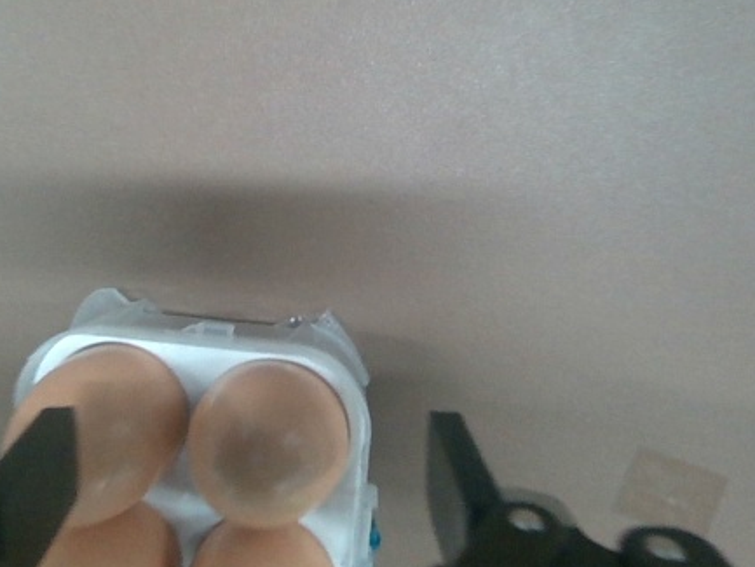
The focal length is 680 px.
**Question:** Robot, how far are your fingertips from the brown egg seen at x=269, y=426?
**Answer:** 4 millimetres

